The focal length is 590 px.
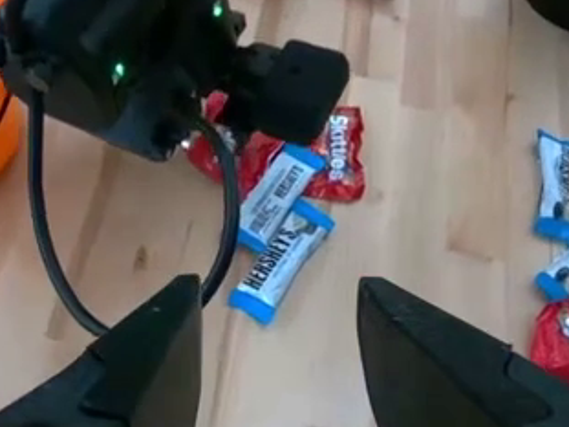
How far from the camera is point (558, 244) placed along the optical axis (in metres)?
0.46

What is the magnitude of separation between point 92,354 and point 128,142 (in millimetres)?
248

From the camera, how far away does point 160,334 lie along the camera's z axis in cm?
7.9

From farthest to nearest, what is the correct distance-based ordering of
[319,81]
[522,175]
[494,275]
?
1. [522,175]
2. [494,275]
3. [319,81]

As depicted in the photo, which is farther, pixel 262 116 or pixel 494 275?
pixel 494 275

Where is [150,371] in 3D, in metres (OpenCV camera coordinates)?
(-0.016, 0.018, 0.068)

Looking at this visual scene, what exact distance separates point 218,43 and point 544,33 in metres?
0.36

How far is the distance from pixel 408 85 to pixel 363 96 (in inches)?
1.70

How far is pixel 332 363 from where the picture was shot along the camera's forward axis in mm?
401

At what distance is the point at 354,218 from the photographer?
1.474ft

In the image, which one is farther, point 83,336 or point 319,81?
point 83,336

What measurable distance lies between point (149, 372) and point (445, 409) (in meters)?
0.04

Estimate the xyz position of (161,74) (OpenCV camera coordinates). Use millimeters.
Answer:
(-63, -71, 296)

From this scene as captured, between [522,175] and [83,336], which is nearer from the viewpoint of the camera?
[83,336]

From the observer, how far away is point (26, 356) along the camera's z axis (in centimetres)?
37.3

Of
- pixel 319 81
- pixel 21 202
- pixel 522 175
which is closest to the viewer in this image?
pixel 319 81

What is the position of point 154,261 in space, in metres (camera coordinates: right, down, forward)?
(-0.092, 0.034, 0.413)

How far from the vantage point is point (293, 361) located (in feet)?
1.30

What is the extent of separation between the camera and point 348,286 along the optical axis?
1.397ft

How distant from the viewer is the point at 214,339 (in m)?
0.40

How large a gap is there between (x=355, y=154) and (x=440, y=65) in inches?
5.10

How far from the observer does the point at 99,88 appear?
0.795 feet

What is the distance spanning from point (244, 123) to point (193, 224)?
0.10m
